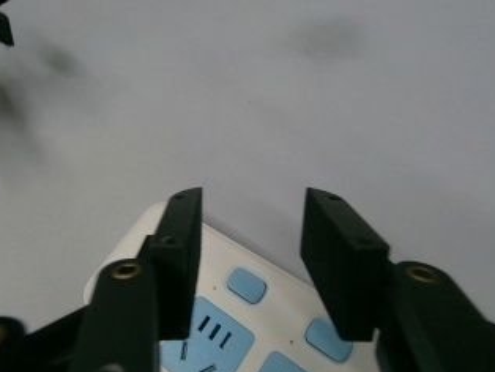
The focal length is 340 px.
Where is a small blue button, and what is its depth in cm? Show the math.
Location: (245, 284)
Opposite edges: (230, 274), (262, 295)
Apparent size = √((262 - 230)² + (295 - 274)²) = 38 px
Real size ≈ 1.8 cm
Depth = focal length × real size / apparent size = 340 × 1.8 / 38 = 16.1 cm
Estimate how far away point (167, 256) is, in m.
0.073
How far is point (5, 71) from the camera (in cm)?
38.5
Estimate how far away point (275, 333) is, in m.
0.147
